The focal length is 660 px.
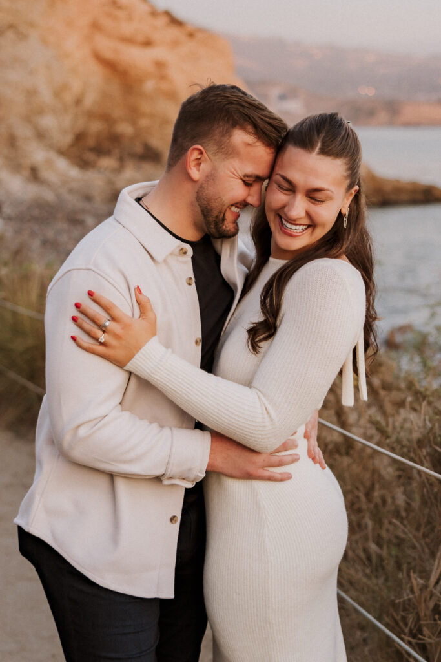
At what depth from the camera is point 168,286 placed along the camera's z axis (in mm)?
1695

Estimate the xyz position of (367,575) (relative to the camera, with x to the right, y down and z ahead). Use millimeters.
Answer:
(630, 1042, 2838)

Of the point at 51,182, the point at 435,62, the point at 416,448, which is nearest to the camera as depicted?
the point at 416,448

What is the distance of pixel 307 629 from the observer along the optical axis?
1604mm

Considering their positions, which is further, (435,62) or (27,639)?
(435,62)

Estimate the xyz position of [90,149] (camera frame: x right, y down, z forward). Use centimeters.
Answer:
(-255, -356, 1299)

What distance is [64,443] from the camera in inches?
58.6

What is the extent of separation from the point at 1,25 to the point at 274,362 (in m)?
11.8

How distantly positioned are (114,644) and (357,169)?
1319 millimetres

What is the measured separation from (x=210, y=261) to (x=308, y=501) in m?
0.72

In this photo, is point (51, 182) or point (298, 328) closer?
point (298, 328)

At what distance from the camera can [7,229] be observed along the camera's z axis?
33.6ft

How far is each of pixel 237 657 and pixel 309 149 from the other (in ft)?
4.12

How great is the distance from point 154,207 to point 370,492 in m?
1.75

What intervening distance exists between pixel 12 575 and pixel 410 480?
206cm

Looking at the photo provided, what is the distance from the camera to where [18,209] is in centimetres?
1081

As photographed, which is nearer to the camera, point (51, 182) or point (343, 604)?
point (343, 604)

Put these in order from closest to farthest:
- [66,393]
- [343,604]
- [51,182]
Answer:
[66,393]
[343,604]
[51,182]

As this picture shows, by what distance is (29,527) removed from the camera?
5.13ft

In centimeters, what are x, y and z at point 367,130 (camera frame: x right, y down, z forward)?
(356, -486, 1612)

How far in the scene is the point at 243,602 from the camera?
158cm

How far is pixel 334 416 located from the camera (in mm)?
3176

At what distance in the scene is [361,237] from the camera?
1.79m
